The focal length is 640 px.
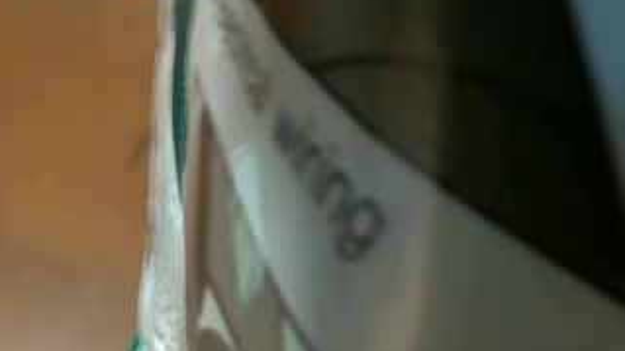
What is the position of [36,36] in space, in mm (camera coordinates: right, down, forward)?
(-202, -102, 446)

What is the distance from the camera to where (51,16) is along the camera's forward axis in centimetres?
45.0

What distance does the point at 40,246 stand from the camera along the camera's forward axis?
0.415m

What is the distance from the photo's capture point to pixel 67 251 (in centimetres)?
41.6

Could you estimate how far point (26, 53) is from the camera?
44.2 cm

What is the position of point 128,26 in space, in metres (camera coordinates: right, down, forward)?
(-0.135, -0.109, 0.454)

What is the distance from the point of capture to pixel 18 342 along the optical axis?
1.313 feet

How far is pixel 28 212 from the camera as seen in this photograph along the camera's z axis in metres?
0.418

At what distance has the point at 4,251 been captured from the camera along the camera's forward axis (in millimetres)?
411

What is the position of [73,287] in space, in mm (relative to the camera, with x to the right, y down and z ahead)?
(-161, 75, 411)

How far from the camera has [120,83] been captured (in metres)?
0.444

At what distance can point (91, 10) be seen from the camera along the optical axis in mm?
454
